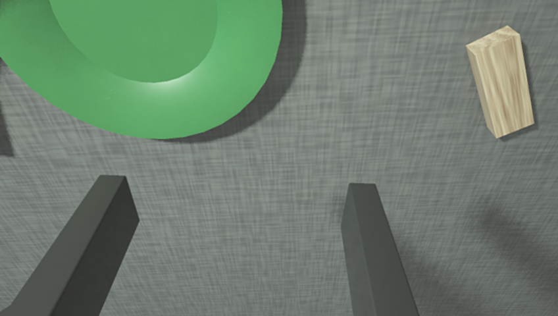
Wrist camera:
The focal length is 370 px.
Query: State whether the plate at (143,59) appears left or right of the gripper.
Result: left
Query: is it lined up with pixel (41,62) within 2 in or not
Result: no
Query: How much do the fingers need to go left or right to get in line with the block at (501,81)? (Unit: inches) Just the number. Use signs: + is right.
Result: +5.2
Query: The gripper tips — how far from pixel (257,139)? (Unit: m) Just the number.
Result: 0.116
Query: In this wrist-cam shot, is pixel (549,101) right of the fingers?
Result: yes
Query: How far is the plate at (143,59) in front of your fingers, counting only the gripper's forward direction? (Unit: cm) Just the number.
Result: 9.7
